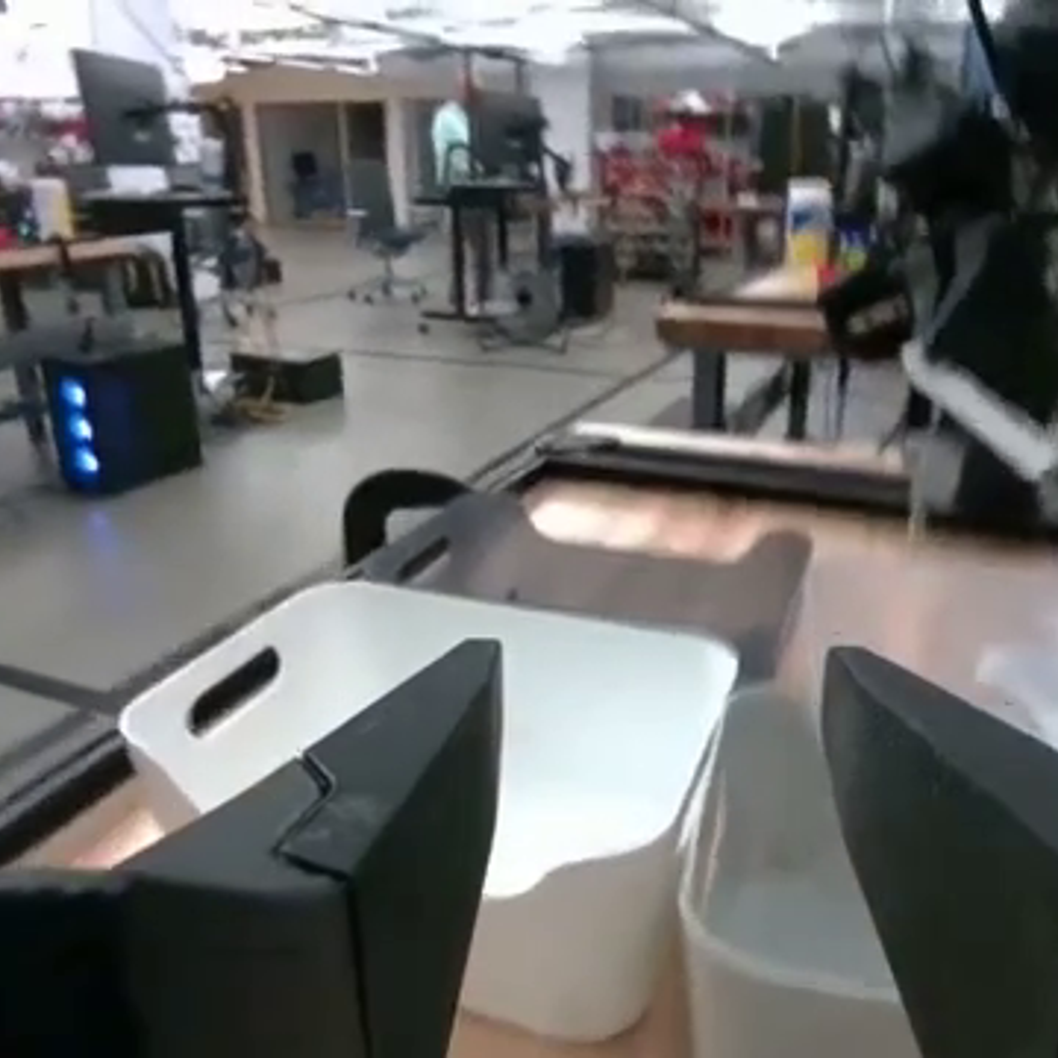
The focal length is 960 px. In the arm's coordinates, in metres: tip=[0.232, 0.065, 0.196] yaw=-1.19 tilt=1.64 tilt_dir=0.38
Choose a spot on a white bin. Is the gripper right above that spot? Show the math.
White bin: at (762, 909)
Where the gripper would land: below the picture
Offset right in the picture ≈ 0.055 m
Offset up in the picture ≈ 0.203 m
Picture right, in the arm's axes = (cos(yaw), sin(yaw)) = (cos(-1.19), sin(-1.19)) = (0.372, -0.928)
Picture up, in the arm's axes = (-sin(yaw), cos(yaw)) = (0.928, 0.372)
Move = offset right × picture right + offset up × picture up = 0.055 × (0.372, -0.928) + 0.203 × (0.928, 0.372) = (0.209, 0.024) m
Goal = tip + move = (0.232, 0.065) + (0.209, 0.024) = (0.441, 0.089) m
Distance to move = √(0.209² + 0.024²) = 0.210 m
Lined up (within 0.02 m)? 0.210 ≥ 0.02, so no
